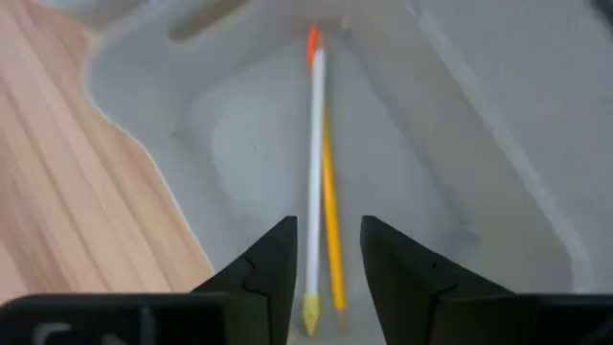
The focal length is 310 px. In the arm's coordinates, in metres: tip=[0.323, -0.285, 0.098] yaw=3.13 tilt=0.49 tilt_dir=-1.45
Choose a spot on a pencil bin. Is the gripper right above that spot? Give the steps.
Pencil bin: pixel (198, 81)
Going straight down, the gripper lands at: (330, 222)
Gap right in the picture ≈ -0.080 m
Gap up in the picture ≈ 0.084 m
Picture right, in the arm's axes = (cos(yaw), sin(yaw)) = (cos(3.13), sin(3.13)) = (-1.000, 0.012)
Picture up, in the arm's axes = (-sin(yaw), cos(yaw)) = (-0.012, -1.000)
Move = gap right · picture right + gap up · picture up = -0.080 · (-1.000, 0.012) + 0.084 · (-0.012, -1.000) = (0.079, -0.085) m
New position = tip + move = (0.323, -0.285) + (0.079, -0.085) = (0.402, -0.370) m
Distance to move = √(0.079² + (-0.085)²) = 0.116 m
Lined up (within 0.02 m)? 0.116 ≥ 0.02, so no
